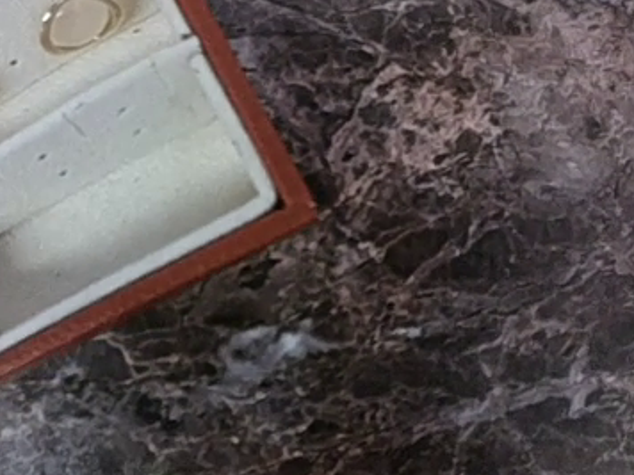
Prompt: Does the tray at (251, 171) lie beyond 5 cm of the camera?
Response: yep

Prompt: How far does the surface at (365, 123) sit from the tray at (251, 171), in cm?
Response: 3.1 cm

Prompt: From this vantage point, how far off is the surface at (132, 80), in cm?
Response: 7.8 cm

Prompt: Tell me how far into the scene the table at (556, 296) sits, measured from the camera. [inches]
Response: 4.0 in

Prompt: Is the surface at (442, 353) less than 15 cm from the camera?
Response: yep

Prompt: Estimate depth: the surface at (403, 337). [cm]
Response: 10.1 cm

